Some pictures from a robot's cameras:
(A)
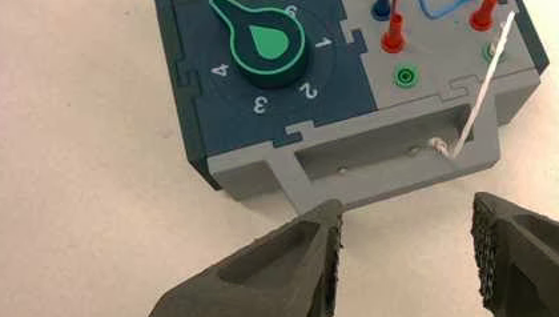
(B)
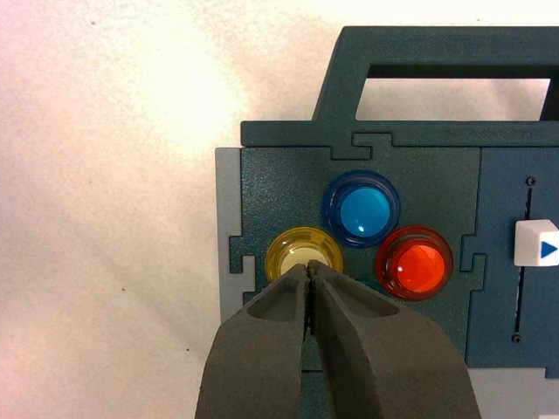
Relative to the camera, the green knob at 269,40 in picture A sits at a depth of 0.318 m.
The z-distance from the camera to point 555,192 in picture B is 0.155 m.
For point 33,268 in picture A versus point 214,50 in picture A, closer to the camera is point 214,50 in picture A.
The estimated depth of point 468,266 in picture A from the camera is 0.371 m.
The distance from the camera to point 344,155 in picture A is 0.338 m.
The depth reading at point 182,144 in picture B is 0.240 m.
